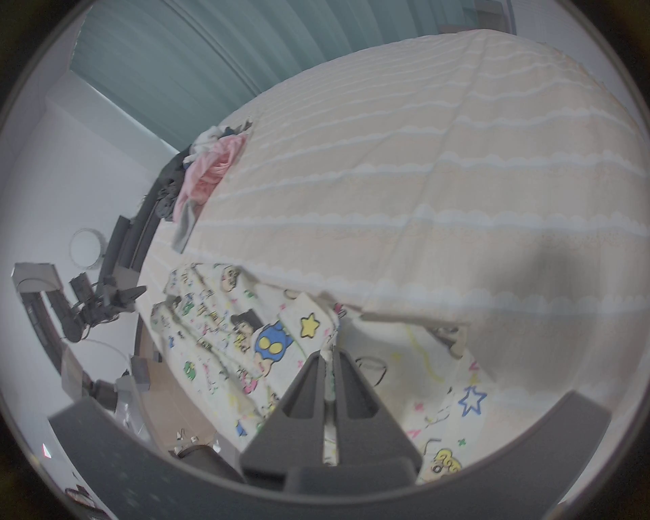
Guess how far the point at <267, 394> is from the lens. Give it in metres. 0.161 m
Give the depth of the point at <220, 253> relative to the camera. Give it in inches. 12.1 in
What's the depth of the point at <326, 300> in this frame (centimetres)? 18.3 cm
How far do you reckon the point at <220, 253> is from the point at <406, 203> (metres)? 0.322 m
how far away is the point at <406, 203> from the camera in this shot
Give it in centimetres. 17.4 cm
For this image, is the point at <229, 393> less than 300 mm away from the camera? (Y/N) Y
